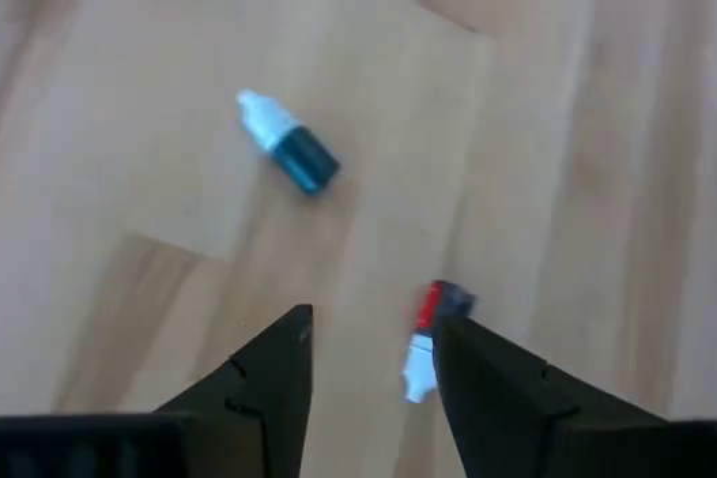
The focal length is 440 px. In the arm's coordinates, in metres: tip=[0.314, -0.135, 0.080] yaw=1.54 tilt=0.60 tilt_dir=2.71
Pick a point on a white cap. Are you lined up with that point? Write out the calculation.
White cap: at (268, 121)
Going straight down, the gripper lands at: (317, 331)
Error right in the picture: about -0.023 m
Error up in the picture: about 0.079 m
Picture right, in the arm's axes = (cos(yaw), sin(yaw)) = (cos(1.54), sin(1.54)) = (0.031, 1.000)
Picture up, in the arm's axes = (-sin(yaw), cos(yaw)) = (-1.000, 0.031)
Move = error right * picture right + error up * picture up = -0.023 * (0.031, 1.000) + 0.079 * (-1.000, 0.031) = (-0.080, -0.021) m
Goal = tip + move = (0.314, -0.135) + (-0.080, -0.021) = (0.234, -0.156) m
Length of the move = sqrt((-0.080)^2 + (-0.021)^2) = 0.083 m
Lined up (within 0.02 m)? 0.083 >= 0.02, so no
